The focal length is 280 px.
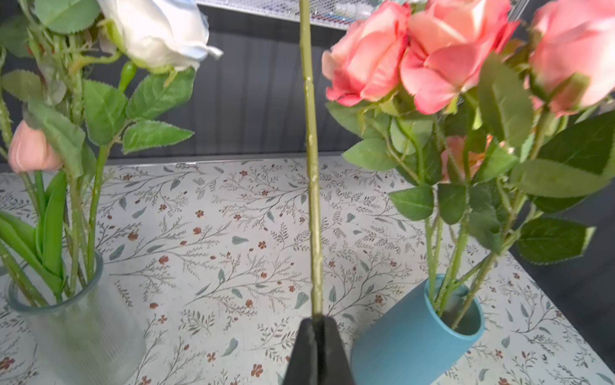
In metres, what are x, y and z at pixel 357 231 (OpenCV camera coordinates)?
(0.115, 0.080, 0.644)

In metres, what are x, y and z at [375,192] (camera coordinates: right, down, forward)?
(0.183, -0.002, 0.746)

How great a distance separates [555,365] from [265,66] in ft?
2.60

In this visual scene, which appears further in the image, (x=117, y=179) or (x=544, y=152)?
(x=117, y=179)

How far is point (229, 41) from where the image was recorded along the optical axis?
1.813 ft

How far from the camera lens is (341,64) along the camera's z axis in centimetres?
19.2

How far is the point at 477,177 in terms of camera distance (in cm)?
19.2

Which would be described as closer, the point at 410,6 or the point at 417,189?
the point at 410,6

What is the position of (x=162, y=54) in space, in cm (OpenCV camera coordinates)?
(-9.6, -8.6, 18.5)

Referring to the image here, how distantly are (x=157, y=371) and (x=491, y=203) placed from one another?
0.45 meters

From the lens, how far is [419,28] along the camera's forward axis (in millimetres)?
168

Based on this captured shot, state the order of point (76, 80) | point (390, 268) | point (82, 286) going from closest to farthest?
1. point (76, 80)
2. point (82, 286)
3. point (390, 268)

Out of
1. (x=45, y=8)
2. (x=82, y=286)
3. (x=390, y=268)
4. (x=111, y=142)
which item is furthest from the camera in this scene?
(x=390, y=268)

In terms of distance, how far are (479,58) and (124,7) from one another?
21.0 cm

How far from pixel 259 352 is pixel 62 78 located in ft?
1.31

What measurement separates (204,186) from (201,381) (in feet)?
1.14

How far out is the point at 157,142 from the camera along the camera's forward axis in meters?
0.22

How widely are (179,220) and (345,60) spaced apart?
0.48 metres

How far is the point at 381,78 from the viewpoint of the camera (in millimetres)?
188

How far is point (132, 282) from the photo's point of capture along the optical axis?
1.547ft

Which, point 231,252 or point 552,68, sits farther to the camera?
point 231,252

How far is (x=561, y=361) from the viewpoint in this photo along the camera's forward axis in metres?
0.54

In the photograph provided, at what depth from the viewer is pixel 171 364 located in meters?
0.41
